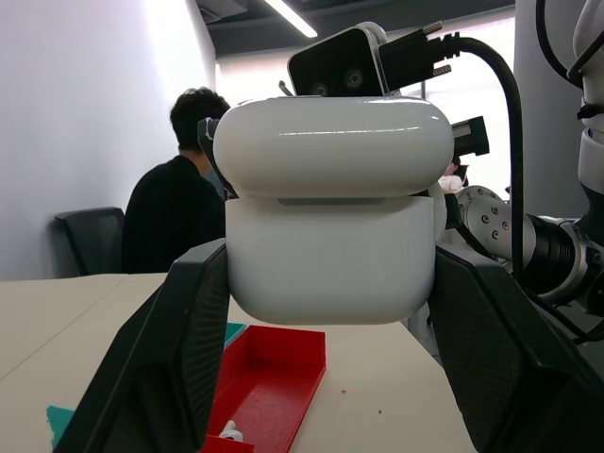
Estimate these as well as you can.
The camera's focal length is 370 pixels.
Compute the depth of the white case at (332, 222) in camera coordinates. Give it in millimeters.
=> 85 millimetres
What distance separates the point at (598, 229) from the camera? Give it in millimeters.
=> 286 millimetres
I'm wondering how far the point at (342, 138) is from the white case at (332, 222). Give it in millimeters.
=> 20 millimetres
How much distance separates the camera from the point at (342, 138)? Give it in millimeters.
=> 74 millimetres
